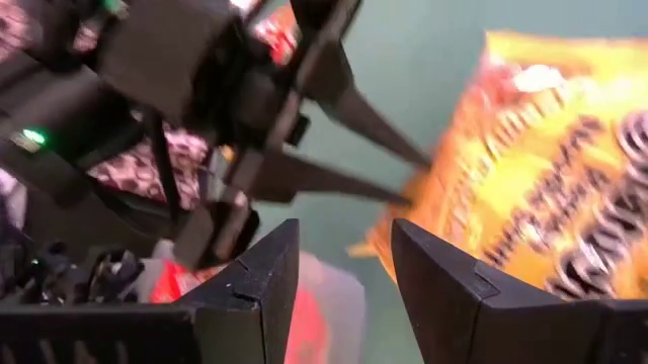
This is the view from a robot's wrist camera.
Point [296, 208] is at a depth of 316 mm.
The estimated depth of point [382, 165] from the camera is 251 mm.
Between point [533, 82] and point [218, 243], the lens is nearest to point [533, 82].
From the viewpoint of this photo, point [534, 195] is 127 mm away.
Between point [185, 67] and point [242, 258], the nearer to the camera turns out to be point [242, 258].
